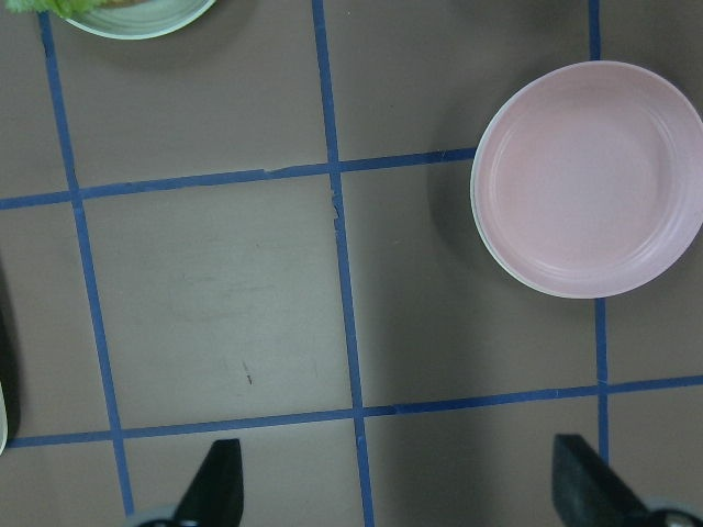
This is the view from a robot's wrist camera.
Is the separation between point (138, 58) and the camera under 810 millimeters?
Answer:
yes
Work out how far point (107, 438) is from the camera's viewpoint.
Answer:
510 millimeters
Which one is more in the foreground, point (684, 125) or point (378, 493)?
Answer:
point (684, 125)
So how far away from us is point (391, 250) in this picture?
Answer:
482 millimeters
Under 700 millimeters from the camera, point (264, 85)?
Answer:
yes
depth of point (227, 35)
Answer:
452 millimeters
How far apart are point (391, 250) and point (138, 58) in real space, point to point?
Answer:
286 millimeters
